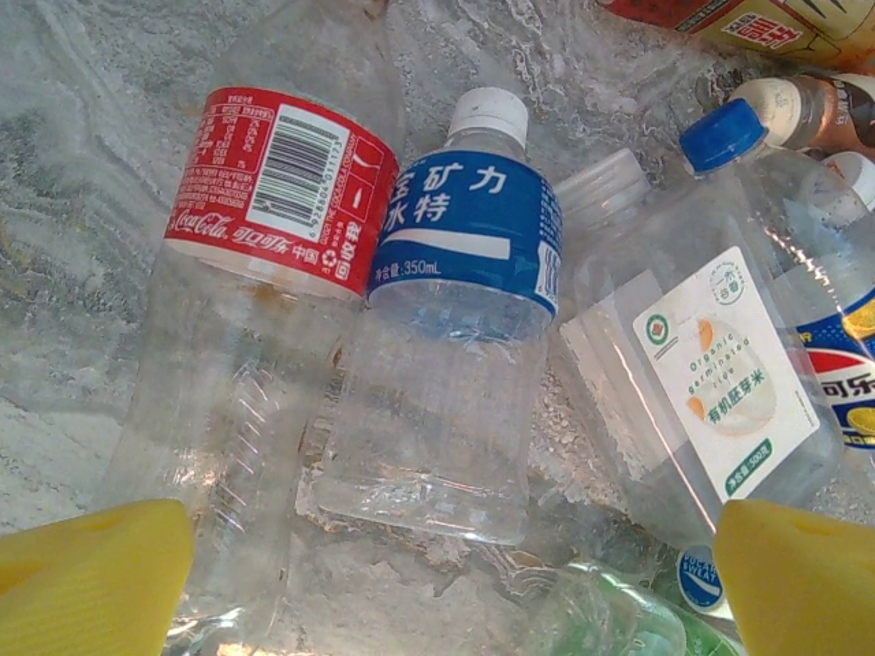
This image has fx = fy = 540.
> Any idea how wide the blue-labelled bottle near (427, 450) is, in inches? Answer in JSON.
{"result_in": 2.3}
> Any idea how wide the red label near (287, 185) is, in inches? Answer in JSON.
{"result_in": 2.3}
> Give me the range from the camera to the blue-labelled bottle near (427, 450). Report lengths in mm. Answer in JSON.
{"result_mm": 151}
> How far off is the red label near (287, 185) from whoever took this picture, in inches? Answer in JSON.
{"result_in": 5.7}
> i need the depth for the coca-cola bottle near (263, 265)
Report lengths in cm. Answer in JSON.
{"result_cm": 14.4}
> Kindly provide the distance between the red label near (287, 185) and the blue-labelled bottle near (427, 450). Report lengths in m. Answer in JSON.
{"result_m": 0.082}
